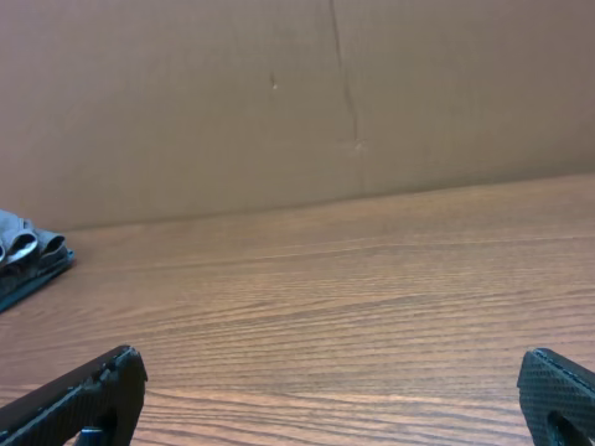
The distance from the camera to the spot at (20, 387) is 429 mm.
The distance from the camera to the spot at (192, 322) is 452 mm.
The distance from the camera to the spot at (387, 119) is 563 mm.
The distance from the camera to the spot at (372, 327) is 368 mm.
